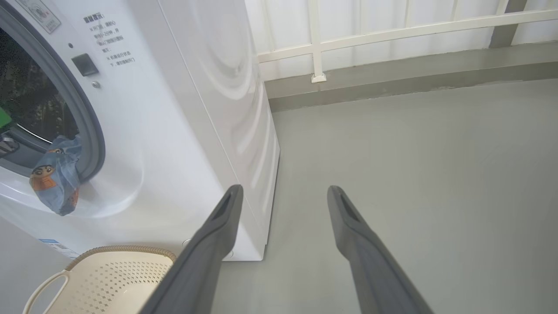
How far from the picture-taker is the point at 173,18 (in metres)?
0.24

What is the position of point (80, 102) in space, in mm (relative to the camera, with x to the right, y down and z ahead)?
(-257, -93, 270)

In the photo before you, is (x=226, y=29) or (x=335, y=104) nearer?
(x=226, y=29)

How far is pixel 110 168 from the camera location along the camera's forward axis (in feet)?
1.15

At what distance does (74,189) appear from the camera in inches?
14.21

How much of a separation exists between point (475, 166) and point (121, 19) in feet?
2.74

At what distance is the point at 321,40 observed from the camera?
3.357ft

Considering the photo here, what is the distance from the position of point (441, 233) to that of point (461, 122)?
1.707 feet

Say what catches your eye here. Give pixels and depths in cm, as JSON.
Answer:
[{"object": "washing machine", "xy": [183, 109], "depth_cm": 25.4}, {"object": "low kerb", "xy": [392, 78], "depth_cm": 96.2}, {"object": "clothes", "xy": [56, 175], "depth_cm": 36.1}]

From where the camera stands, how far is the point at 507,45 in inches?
39.89

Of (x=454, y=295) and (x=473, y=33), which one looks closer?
(x=454, y=295)

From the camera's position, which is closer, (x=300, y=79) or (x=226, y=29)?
(x=226, y=29)

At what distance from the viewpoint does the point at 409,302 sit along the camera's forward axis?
0.181 ft

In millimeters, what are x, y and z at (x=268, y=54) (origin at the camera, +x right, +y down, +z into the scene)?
(-46, -598, 1067)

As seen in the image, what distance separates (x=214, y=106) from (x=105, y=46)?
144mm

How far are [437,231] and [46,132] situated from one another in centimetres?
90.3

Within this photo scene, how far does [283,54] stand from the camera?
1.06 m

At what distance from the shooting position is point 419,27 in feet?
3.08
